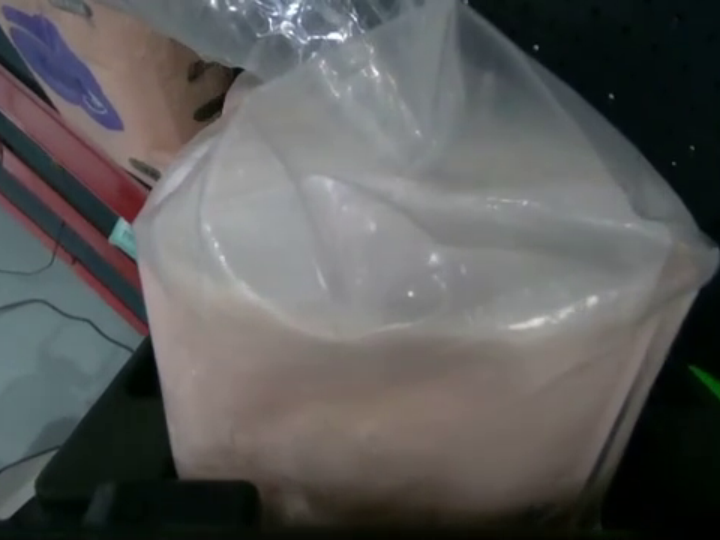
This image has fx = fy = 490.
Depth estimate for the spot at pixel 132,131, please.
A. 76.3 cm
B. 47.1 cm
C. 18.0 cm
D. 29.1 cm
D.
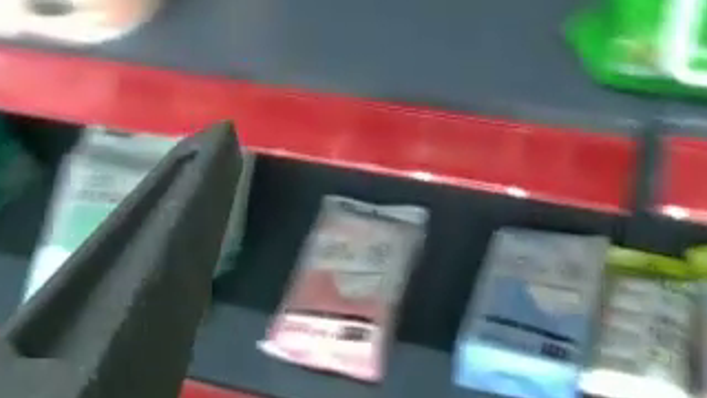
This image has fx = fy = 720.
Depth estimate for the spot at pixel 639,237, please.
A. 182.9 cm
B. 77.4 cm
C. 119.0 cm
B.
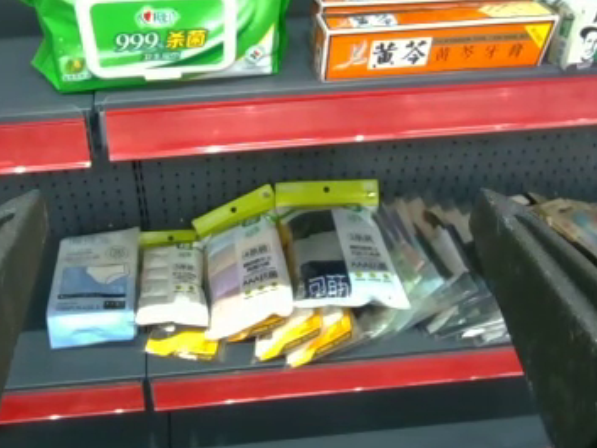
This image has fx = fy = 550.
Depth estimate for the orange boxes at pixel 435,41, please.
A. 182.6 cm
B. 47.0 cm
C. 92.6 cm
B.
